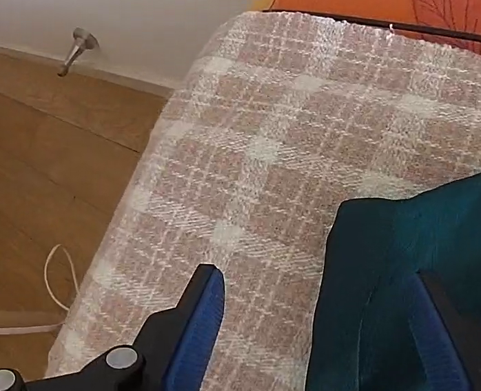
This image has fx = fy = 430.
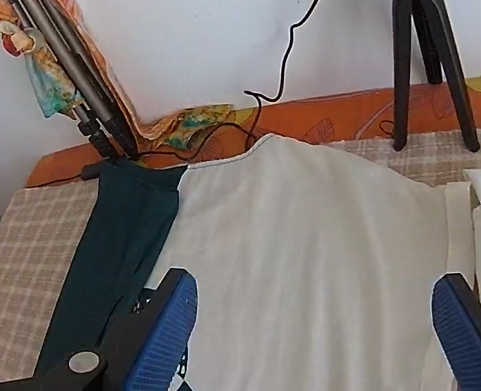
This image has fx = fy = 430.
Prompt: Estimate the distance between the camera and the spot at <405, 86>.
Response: The spot at <405, 86> sits about 33.8 cm away.

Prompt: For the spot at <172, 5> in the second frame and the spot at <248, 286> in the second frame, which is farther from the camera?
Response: The spot at <172, 5> in the second frame.

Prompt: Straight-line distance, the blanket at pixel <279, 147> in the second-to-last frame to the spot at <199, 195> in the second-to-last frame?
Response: Straight line: 4.0 cm.

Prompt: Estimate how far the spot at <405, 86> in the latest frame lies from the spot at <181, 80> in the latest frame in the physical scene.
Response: My estimate is 28.2 cm.

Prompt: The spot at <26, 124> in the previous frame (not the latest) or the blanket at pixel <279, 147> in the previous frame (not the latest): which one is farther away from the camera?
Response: I think the spot at <26, 124> in the previous frame (not the latest).

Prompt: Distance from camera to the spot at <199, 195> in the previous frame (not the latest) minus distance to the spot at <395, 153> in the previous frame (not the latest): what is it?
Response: It's 2.8 cm farther away.

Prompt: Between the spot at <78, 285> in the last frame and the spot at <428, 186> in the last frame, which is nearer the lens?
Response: Going with the spot at <428, 186> in the last frame.

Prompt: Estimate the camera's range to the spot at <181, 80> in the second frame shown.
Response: The depth is 51.5 cm.

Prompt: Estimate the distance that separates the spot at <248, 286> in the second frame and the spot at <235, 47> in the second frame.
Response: I get 26.0 cm.

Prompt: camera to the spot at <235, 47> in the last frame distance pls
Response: Roughly 45.8 cm from the viewpoint.

